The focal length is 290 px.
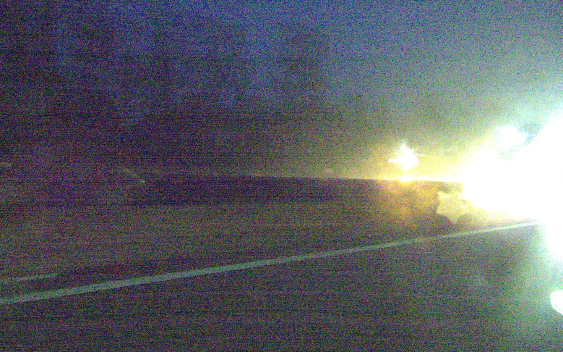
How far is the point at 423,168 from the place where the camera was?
36126 mm

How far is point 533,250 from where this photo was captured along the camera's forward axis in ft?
21.2

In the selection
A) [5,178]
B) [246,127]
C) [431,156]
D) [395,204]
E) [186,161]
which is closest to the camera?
[5,178]

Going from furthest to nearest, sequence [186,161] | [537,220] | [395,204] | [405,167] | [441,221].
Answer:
[186,161] → [405,167] → [537,220] → [441,221] → [395,204]

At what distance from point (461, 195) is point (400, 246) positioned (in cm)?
614

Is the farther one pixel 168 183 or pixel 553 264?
pixel 168 183

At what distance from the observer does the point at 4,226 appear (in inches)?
174

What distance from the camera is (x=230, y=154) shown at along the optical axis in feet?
150

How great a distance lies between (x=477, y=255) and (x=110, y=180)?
26.6ft

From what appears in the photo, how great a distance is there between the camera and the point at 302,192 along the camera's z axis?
27.3ft

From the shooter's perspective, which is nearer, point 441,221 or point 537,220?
point 441,221

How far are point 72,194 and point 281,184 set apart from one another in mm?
5085

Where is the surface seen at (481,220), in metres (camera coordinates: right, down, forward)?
(7.81, 1.68, 11.33)

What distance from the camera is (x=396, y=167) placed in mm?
34811

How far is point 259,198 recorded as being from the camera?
7.14 metres

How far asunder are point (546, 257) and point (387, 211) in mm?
3769

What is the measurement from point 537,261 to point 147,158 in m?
39.7

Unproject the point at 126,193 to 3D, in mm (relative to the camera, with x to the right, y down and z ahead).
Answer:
(-3206, 341, 6027)

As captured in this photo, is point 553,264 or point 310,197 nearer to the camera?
point 553,264

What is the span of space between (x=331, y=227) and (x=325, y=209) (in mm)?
469

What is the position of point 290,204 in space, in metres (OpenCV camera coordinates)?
(0.21, 0.67, 7.06)

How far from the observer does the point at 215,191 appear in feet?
22.9

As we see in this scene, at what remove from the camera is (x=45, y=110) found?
3738 cm
